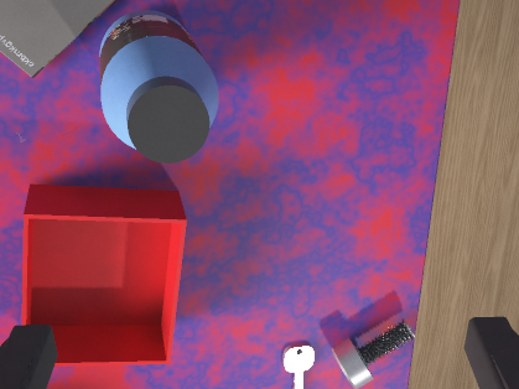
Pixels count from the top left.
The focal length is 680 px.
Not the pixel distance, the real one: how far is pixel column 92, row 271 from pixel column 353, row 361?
Approximately 169 millimeters.
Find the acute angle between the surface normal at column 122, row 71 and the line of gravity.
Approximately 63 degrees.
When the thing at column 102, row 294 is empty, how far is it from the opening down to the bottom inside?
Approximately 35 millimeters.
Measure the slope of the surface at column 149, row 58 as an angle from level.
Approximately 63 degrees.
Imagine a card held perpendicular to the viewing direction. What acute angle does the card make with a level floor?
Approximately 27 degrees.
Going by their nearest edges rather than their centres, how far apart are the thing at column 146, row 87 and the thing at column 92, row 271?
Approximately 49 millimeters.
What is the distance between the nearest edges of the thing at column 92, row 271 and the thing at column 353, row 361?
Approximately 108 millimeters.
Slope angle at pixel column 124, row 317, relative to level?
Approximately 0 degrees.
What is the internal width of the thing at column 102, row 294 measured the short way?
Approximately 74 millimeters.
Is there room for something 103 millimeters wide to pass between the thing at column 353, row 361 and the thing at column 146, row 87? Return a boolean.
True
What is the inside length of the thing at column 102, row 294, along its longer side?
Approximately 85 millimeters.
